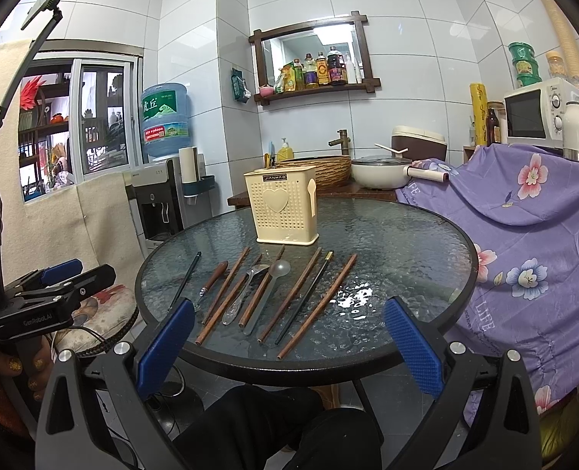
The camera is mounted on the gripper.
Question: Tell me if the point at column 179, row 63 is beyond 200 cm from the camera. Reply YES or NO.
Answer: NO

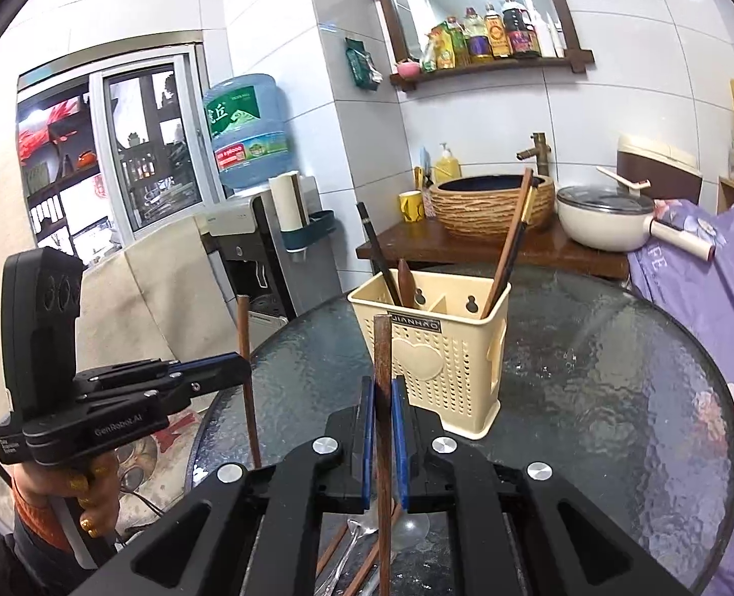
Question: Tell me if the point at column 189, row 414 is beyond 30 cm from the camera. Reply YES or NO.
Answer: YES

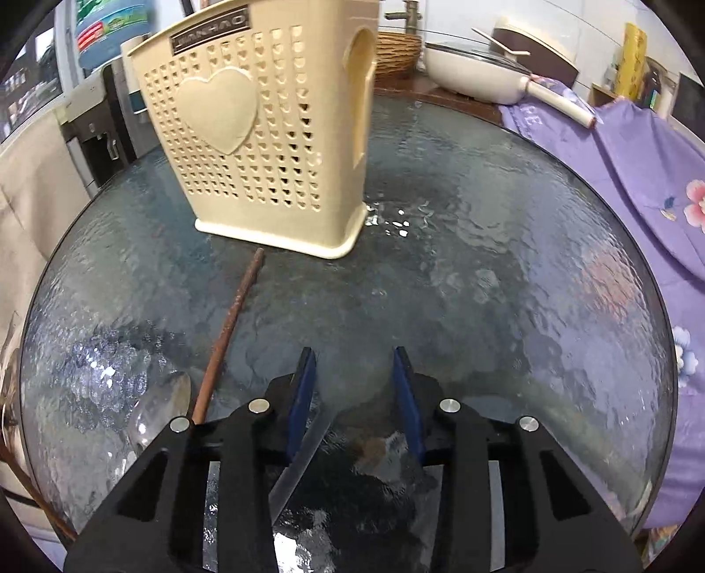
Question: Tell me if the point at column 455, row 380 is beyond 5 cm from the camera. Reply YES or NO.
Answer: YES

